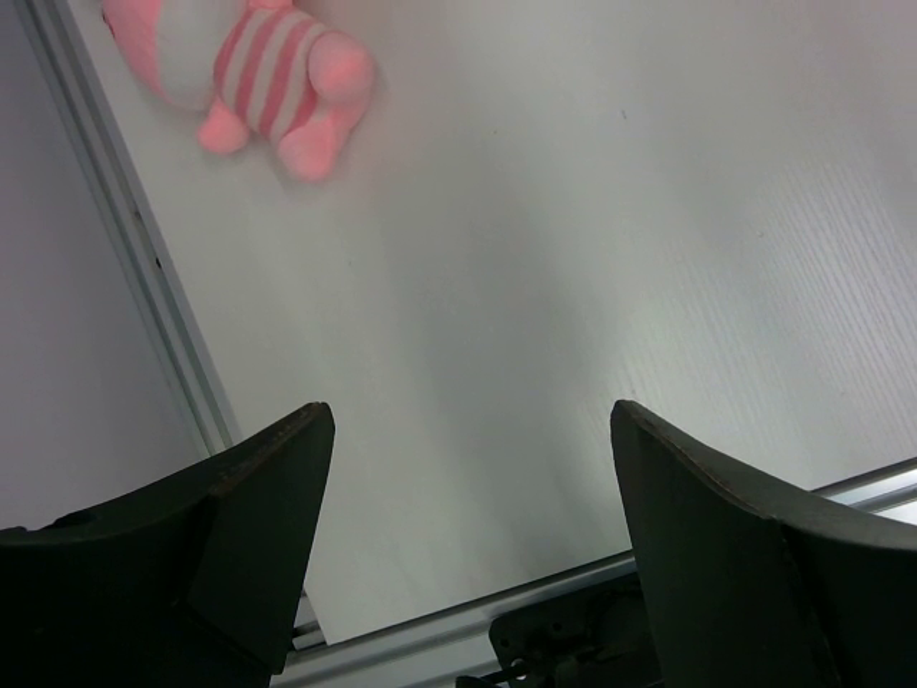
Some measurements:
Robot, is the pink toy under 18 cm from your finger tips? no
